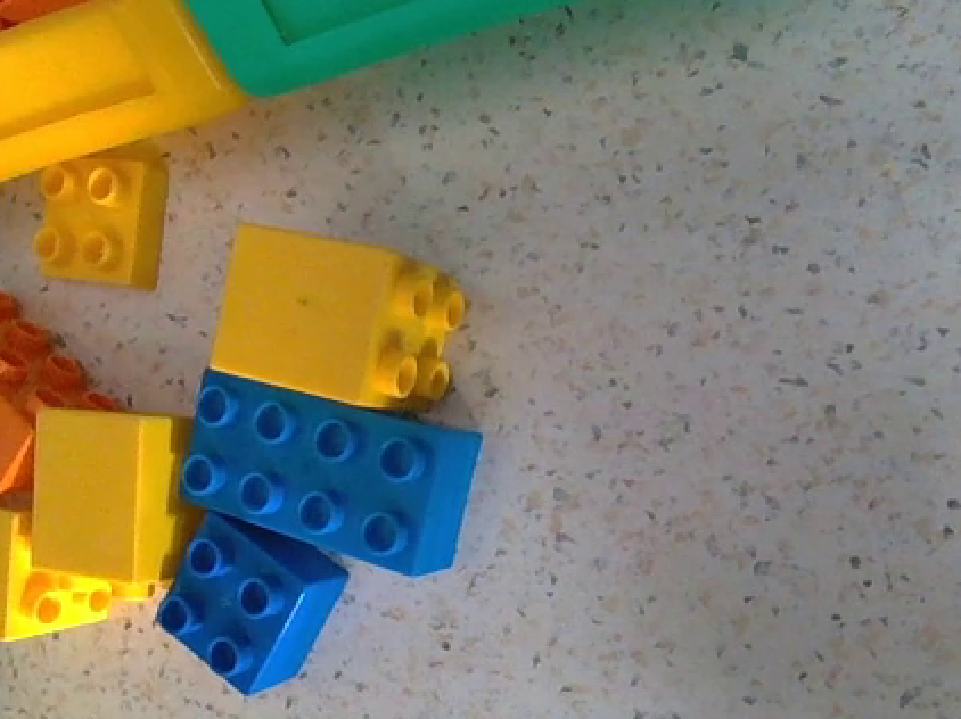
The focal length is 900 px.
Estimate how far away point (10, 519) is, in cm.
20.9
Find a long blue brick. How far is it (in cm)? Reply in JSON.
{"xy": [363, 483], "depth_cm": 19.0}
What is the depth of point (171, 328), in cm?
23.1
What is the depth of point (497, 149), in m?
0.200
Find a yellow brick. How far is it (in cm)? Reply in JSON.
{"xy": [326, 317], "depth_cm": 17.9}
